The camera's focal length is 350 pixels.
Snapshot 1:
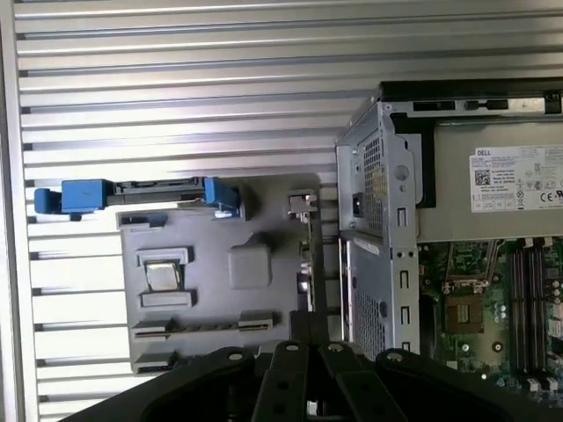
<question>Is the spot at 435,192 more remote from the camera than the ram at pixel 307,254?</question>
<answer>No.</answer>
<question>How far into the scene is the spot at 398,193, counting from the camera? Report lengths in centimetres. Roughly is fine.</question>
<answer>The range from the camera to the spot at 398,193 is 21 centimetres.</answer>
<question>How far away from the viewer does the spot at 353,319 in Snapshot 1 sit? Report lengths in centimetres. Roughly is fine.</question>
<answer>The range from the camera to the spot at 353,319 in Snapshot 1 is 32 centimetres.</answer>
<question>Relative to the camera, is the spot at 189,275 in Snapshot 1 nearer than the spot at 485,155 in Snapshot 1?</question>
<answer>No.</answer>
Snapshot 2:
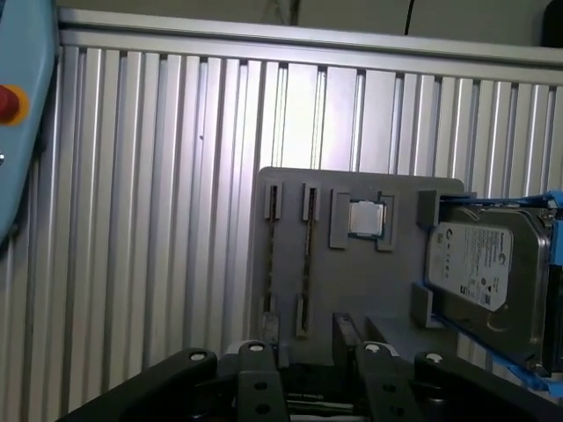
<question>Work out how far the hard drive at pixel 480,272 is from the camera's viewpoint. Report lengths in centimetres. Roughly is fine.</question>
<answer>From the lens, the hard drive at pixel 480,272 is about 26 centimetres away.</answer>
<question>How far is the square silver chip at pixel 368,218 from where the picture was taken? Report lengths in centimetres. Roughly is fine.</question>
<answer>From the viewpoint of this photo, the square silver chip at pixel 368,218 is 34 centimetres away.</answer>
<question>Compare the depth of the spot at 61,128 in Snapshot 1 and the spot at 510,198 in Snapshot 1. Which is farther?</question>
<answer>Of the spot at 61,128 in Snapshot 1 and the spot at 510,198 in Snapshot 1, the more remote from the camera is the spot at 61,128 in Snapshot 1.</answer>
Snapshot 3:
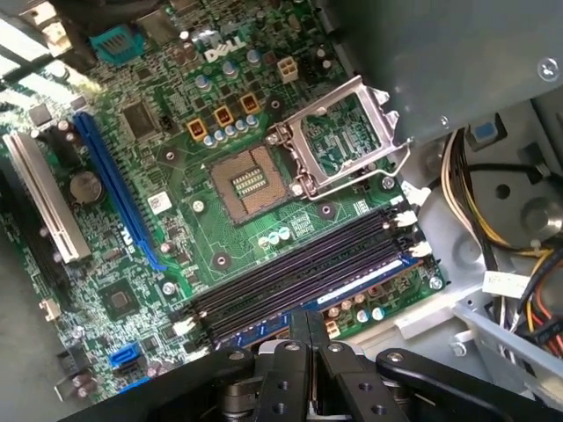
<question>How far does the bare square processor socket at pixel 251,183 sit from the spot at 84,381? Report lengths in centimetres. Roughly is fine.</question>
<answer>Measured in 3D, the distance from the spot at 84,381 to the bare square processor socket at pixel 251,183 is 17 centimetres.</answer>
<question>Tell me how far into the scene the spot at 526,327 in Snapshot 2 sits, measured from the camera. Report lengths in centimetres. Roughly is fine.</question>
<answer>Looking through the camera, the spot at 526,327 in Snapshot 2 is about 21 centimetres away.</answer>
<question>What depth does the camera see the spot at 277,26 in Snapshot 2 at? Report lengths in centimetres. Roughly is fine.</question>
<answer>Along the camera's viewing axis, the spot at 277,26 in Snapshot 2 is 34 centimetres out.</answer>
